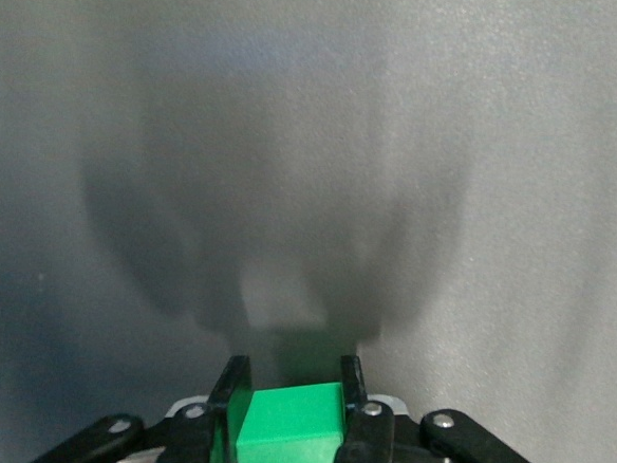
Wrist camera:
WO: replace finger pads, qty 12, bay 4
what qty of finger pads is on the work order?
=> 12 finger pads
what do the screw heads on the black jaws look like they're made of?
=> They look like they're made of metal.
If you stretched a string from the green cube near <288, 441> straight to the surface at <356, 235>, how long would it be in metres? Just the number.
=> 0.072
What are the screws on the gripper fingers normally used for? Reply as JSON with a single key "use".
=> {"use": "fastening parts together"}
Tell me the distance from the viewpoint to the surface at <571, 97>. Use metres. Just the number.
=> 0.131
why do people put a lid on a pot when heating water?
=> It keeps the heat in so the water boils sooner.
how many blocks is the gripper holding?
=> It's holding one block.
